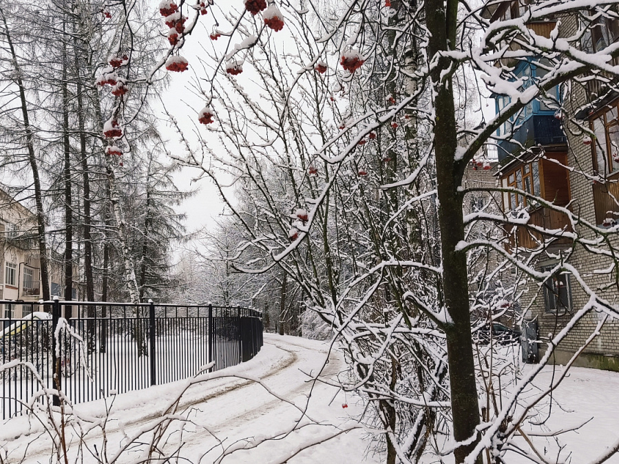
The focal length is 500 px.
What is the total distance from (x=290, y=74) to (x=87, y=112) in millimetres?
13189

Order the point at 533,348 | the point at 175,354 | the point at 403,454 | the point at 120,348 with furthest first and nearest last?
the point at 533,348 → the point at 175,354 → the point at 120,348 → the point at 403,454

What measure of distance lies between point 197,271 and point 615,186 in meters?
33.3

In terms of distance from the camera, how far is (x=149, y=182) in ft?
59.9

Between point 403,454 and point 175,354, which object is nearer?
point 403,454

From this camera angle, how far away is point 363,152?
150 inches

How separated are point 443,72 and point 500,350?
4542mm

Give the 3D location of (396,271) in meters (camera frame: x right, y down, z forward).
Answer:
(0.61, 0.28, 3.53)

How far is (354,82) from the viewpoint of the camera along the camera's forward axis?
4774 mm

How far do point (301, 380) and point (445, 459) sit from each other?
6.32 meters

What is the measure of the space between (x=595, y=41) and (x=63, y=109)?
566 inches

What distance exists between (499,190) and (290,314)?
34.9m

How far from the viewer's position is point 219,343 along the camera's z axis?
509 inches

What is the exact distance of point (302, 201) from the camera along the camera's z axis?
3.31 meters

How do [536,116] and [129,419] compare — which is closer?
[129,419]

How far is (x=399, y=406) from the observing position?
4506 millimetres

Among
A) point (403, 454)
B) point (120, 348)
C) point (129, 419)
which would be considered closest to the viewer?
point (403, 454)

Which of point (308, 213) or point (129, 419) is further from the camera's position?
point (129, 419)

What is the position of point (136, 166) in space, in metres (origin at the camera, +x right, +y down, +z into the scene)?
(-6.02, -2.27, 17.36)

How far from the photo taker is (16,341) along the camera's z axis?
7.72m

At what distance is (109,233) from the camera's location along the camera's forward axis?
58.1 ft

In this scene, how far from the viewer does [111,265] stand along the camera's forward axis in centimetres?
2389

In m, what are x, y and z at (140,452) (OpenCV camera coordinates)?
(-1.88, 2.46, 5.55)
